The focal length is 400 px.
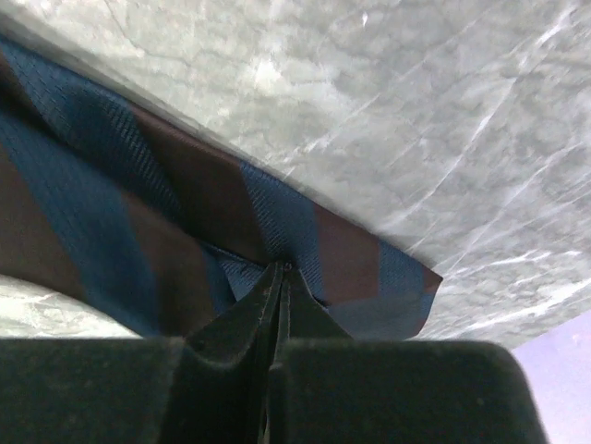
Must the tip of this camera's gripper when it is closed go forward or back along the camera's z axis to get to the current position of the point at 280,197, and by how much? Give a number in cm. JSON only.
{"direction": "back", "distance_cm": 2.2}

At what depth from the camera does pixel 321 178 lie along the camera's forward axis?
12.5 centimetres

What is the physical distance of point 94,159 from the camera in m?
0.111

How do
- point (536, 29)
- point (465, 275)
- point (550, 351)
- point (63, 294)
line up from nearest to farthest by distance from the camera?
point (536, 29)
point (63, 294)
point (465, 275)
point (550, 351)

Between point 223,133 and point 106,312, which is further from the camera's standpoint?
point 106,312

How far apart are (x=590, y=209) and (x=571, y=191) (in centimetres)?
1.8

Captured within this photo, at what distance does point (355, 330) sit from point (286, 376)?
0.554 feet

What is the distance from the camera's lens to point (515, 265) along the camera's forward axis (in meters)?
0.176

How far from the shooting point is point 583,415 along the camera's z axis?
21.6cm

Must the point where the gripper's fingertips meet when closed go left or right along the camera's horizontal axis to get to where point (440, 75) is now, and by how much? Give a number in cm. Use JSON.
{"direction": "right", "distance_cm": 4.3}

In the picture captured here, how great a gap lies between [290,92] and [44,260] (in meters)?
0.099

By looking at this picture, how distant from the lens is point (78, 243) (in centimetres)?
13.0

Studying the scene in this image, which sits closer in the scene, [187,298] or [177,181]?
[177,181]

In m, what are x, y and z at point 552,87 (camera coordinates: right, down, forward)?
(0.073, -0.038, 0.111)

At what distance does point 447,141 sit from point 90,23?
99mm

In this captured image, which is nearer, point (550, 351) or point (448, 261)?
point (448, 261)

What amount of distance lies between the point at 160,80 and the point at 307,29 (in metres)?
0.037

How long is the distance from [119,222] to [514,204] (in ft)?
0.452

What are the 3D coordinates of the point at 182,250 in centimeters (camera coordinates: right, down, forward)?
(-3.9, 1.0, 13.9)

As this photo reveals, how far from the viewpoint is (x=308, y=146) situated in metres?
0.116

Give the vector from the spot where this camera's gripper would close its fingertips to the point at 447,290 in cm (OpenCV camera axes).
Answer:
(7.4, 1.4, 3.4)

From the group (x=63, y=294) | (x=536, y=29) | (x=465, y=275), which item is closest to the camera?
(x=536, y=29)

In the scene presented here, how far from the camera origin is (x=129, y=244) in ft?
0.442

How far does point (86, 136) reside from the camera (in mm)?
104

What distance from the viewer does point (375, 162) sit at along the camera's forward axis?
12.3 cm

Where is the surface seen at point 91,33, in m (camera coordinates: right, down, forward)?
(-0.044, -0.041, 0.087)

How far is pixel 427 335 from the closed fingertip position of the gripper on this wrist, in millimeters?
108
